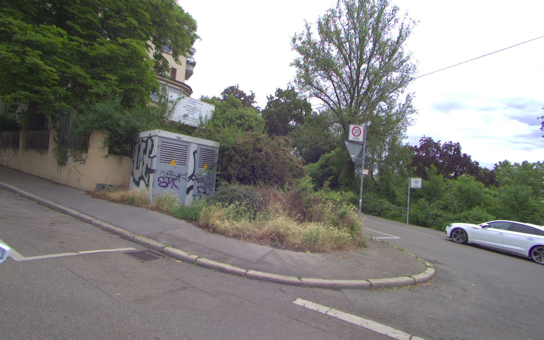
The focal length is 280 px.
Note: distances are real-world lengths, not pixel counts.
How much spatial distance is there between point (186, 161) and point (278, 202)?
3966mm

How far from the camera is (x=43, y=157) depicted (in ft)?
39.1

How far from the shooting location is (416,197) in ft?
66.1

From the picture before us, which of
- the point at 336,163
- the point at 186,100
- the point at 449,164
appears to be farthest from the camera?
the point at 449,164

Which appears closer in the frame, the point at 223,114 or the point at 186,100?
the point at 186,100

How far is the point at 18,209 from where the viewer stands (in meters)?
6.93

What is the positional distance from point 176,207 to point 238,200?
73.5 inches

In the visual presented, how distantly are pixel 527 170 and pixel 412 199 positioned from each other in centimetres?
4693

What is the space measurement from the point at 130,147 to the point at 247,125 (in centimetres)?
512

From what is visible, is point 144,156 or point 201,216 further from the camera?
point 144,156

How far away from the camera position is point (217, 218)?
6965mm

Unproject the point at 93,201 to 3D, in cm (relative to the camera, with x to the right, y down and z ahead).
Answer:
(-570, 72, 889)

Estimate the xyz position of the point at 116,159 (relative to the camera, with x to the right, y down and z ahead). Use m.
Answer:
(-5.89, -0.67, 10.48)

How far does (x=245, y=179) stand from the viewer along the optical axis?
10514mm

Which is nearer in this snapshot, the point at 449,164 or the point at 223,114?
the point at 223,114

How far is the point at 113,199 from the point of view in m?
9.18

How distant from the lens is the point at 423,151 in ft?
123

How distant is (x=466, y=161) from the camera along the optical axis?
3240 cm

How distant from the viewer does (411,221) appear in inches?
733

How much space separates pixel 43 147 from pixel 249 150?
9.66 metres

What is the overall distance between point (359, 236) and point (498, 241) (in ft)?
25.5

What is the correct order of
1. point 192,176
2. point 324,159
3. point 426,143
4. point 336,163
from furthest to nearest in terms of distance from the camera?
point 426,143, point 324,159, point 336,163, point 192,176

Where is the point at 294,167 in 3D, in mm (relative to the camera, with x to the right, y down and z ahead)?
(799, -396, 10697)
